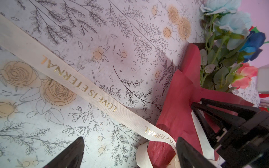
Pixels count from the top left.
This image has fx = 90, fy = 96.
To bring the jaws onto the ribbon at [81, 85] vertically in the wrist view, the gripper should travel 3.1 centimeters up.
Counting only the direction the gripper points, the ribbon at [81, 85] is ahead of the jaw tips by 6.0 centimeters.
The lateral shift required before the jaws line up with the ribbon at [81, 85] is 6.8 centimeters left.
